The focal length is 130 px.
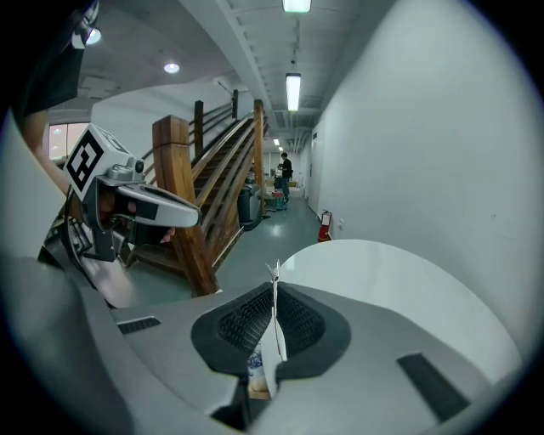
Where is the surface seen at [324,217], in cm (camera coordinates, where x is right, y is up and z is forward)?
(67.2, 2.8, 171.8)

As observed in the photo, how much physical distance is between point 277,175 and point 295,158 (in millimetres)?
1130

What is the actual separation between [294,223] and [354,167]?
5.359 feet

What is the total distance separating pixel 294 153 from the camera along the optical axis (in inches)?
179.21

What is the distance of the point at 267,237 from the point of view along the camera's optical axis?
2078 millimetres

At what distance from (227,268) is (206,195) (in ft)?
2.882

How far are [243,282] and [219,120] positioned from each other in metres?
4.522

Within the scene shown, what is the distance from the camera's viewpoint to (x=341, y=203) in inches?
57.88

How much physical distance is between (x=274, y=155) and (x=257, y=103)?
2491 mm

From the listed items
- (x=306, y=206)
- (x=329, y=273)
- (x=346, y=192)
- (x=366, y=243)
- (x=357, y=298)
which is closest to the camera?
(x=357, y=298)

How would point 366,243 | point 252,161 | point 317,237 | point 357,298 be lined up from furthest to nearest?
point 252,161
point 317,237
point 366,243
point 357,298

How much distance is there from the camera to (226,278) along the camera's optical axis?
126.0 cm

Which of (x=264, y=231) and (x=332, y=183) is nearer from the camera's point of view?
(x=332, y=183)

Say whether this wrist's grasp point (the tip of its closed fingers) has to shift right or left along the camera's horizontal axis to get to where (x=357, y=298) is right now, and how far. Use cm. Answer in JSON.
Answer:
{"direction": "right", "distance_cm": 18.0}

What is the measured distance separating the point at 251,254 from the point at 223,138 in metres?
1.420

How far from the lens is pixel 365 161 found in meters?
0.909

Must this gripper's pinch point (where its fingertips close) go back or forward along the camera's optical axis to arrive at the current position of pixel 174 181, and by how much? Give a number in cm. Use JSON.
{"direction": "forward", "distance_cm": 45.3}

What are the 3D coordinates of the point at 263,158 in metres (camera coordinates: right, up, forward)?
(-0.278, 1.363, 2.683)

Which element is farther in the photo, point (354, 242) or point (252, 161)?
point (252, 161)

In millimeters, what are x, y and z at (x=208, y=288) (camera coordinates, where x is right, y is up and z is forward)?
(-549, -562, 915)

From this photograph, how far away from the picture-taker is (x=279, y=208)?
10.869 feet

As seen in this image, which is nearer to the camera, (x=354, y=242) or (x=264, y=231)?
(x=354, y=242)

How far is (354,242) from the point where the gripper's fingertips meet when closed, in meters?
0.427

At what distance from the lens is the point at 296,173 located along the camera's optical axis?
15.908 ft

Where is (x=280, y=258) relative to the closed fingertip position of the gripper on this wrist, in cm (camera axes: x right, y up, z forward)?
(7.4, -43.9, 148.6)

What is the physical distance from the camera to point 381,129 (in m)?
0.642

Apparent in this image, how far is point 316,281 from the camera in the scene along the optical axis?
10.83 inches
